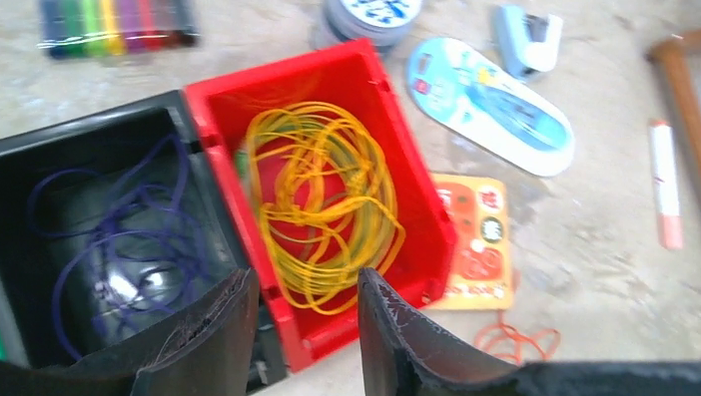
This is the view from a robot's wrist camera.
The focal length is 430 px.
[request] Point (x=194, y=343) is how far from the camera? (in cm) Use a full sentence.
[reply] Point (x=194, y=343) is at a depth of 7.9cm.
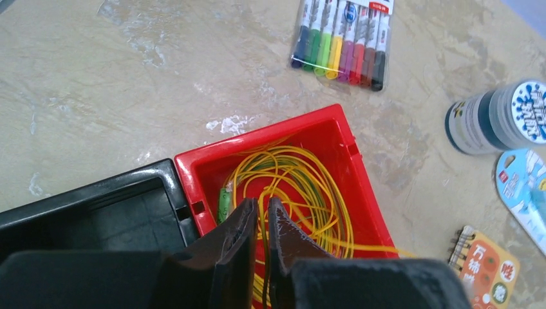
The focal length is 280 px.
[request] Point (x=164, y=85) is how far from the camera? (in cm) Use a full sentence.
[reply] Point (x=164, y=85) is at a depth of 24.7cm.
